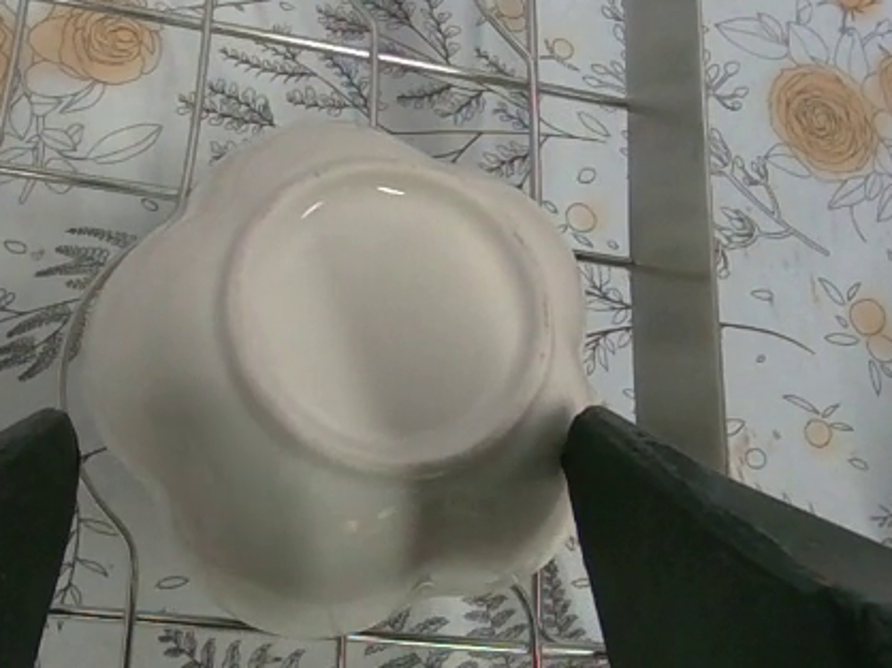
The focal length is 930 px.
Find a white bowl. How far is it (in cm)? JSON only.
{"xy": [333, 376], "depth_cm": 13.0}
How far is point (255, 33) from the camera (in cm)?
25.7
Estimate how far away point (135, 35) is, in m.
0.249
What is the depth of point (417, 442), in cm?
12.9
